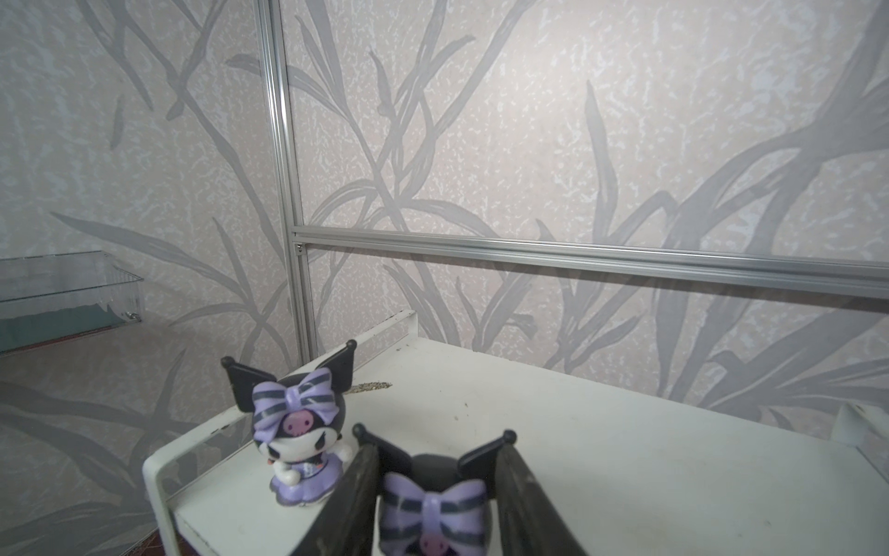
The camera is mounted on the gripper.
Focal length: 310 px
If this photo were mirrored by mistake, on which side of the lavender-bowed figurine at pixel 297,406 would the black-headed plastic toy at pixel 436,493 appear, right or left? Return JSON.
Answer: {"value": "left"}
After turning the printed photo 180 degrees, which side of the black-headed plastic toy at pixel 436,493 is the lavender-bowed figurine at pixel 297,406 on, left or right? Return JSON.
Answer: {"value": "right"}
